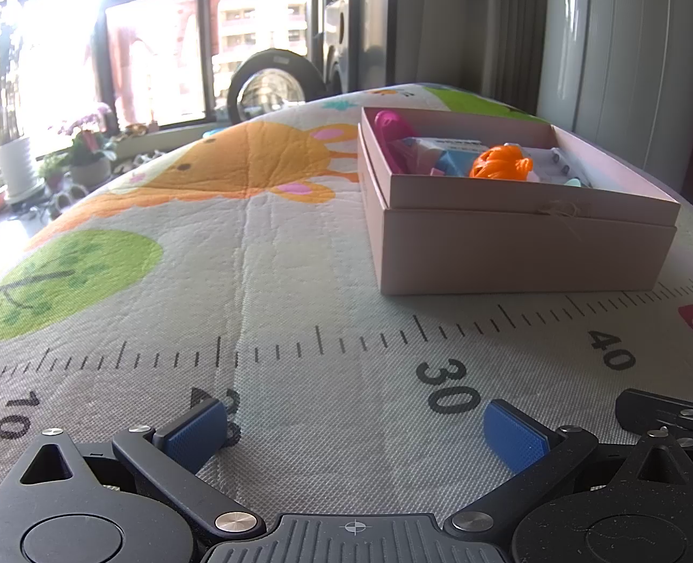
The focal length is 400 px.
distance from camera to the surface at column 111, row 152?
Close to 2.032 m.

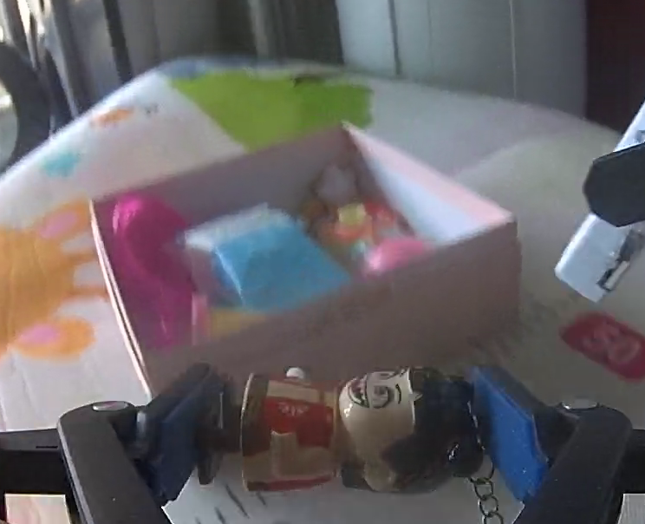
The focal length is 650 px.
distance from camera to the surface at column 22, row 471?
Close to 0.088 m.

